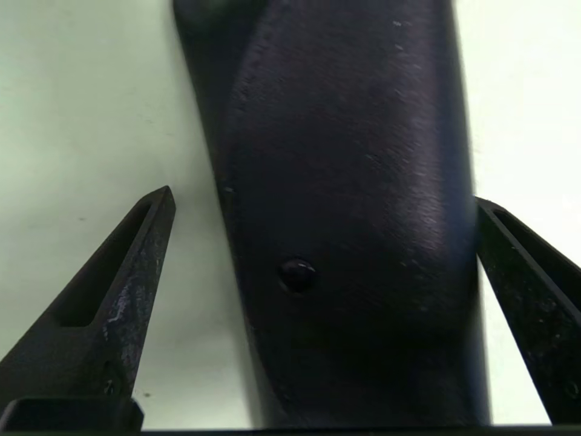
Given 23 cm, is the spot at pixel (31, 107) nearer the camera than that? Yes or no?
=> Yes
What distance is the spot at pixel (572, 349) from the camera at?
=> The camera is 7.5 cm from the spot at pixel (572, 349).
From this vantage point, how far off is the spot at pixel (540, 366)?
=> Maybe 8.5 cm.
Please determine whether the spot at pixel (28, 380) is closer to the camera than the spot at pixel (10, 270). Yes or no?
=> Yes
Estimate the distance from the camera to the spot at pixel (172, 407).
=> The depth is 12.0 cm.
Depth reading at the spot at pixel (477, 124)?
=> Estimated at 10.7 cm.
How far is it from the spot at pixel (477, 124) over to the spot at pixel (540, 366)?
=> 6.3 cm or so.
